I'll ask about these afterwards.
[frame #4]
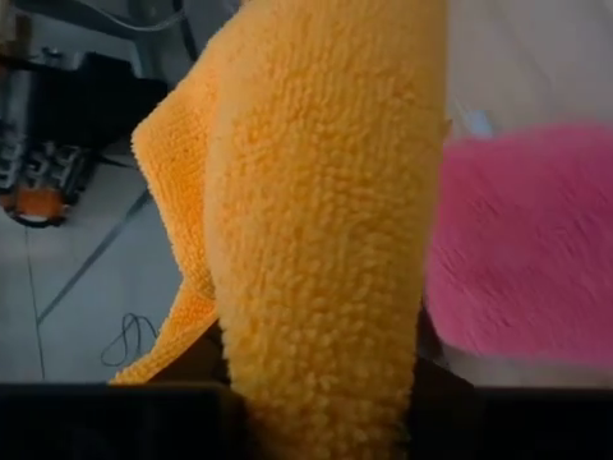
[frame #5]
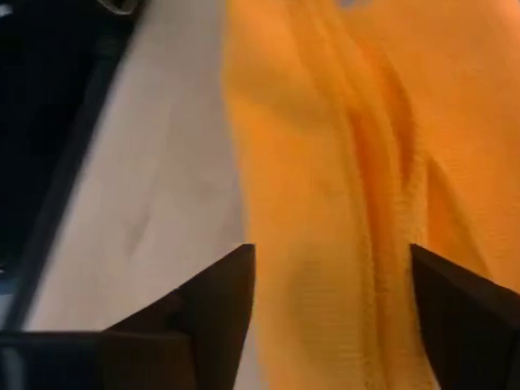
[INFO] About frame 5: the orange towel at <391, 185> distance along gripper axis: 2.8cm.
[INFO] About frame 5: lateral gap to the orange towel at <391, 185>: 2.3cm to the right.
